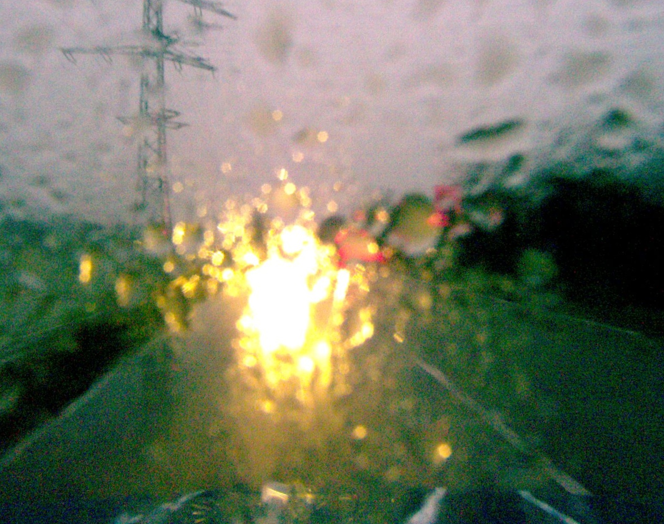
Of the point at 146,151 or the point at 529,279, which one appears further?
the point at 146,151

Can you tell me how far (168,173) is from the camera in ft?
141

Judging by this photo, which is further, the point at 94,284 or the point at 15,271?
the point at 15,271

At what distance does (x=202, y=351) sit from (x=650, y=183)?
15.9 metres

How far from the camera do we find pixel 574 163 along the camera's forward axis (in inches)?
796

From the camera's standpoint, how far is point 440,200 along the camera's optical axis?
22151 millimetres

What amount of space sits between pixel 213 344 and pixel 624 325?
7.71 meters

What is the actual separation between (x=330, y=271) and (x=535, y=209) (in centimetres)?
1285

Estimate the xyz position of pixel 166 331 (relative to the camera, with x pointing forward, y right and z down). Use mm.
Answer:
(9642, -3488, 1435)

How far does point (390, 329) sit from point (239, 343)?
10.6 feet

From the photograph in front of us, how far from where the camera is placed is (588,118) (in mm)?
18044

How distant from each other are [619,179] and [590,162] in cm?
117

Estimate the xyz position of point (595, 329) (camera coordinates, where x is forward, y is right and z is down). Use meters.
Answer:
(9.45, 4.74, 1.23)

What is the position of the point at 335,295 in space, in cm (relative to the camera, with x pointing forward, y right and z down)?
(1573, -3, 110)

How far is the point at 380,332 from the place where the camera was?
9.26m

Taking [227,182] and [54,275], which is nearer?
[227,182]

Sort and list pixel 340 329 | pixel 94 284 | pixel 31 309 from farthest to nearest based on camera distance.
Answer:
pixel 94 284 → pixel 31 309 → pixel 340 329

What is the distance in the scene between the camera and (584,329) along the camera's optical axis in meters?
9.58

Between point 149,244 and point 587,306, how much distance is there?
3837 cm

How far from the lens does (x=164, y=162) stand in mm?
41267

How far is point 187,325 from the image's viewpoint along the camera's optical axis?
10207mm

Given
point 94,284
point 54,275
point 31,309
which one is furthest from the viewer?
point 54,275

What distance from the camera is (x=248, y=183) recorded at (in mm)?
2630
